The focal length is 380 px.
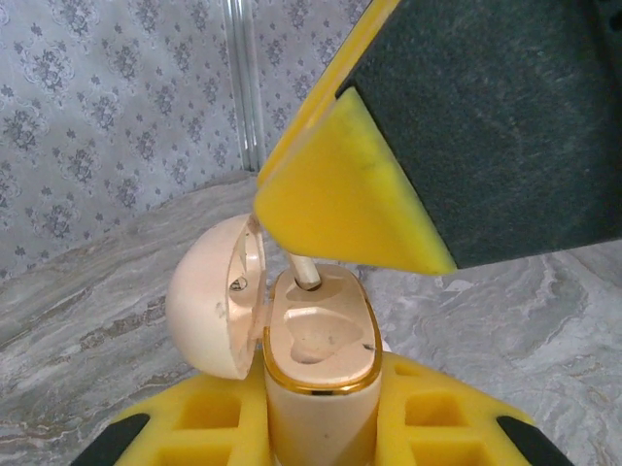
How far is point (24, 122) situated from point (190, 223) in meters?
0.245

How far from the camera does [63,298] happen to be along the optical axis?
43.4 cm

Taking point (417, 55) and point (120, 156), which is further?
point (120, 156)

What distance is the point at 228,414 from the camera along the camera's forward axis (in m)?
0.067

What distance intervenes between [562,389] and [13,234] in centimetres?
63.6

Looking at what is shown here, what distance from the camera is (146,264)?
0.492 m

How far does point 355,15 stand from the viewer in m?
0.655

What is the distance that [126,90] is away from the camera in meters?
0.595

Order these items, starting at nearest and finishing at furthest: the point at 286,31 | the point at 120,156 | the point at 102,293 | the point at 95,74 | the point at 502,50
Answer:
the point at 502,50
the point at 102,293
the point at 95,74
the point at 120,156
the point at 286,31

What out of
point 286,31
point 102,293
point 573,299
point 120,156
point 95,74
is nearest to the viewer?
point 573,299

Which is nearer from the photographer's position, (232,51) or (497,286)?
(497,286)

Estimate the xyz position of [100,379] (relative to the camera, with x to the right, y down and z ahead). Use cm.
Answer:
(-18.7, 12.7, 32.8)

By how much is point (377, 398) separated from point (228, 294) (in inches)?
1.20

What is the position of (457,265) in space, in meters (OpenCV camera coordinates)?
(0.024, 0.005, 0.064)

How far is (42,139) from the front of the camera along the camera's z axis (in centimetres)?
50.4

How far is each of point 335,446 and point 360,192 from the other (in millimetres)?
42

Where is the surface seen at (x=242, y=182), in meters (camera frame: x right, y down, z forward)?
(-0.145, -0.102, 0.754)

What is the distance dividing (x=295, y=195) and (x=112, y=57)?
636mm

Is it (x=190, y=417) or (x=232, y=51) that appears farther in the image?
(x=232, y=51)

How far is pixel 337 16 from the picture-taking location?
670mm

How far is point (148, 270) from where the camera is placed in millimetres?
480

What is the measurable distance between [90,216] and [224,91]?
1.208ft

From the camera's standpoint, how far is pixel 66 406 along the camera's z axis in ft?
1.000
